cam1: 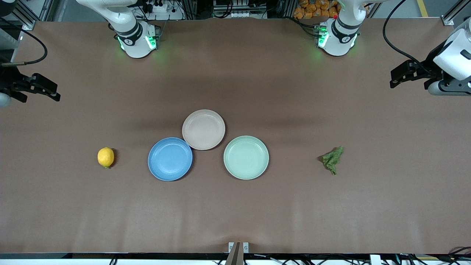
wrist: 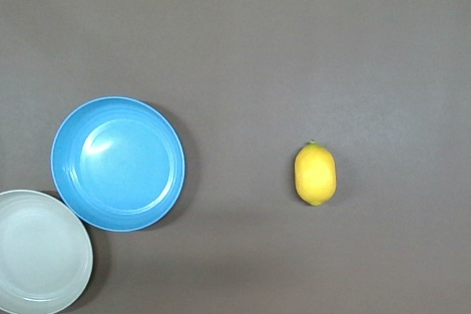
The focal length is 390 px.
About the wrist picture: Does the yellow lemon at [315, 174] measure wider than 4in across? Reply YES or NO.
NO
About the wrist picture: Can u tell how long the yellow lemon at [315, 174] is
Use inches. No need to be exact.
4in
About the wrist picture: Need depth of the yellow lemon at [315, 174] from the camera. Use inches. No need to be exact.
21in
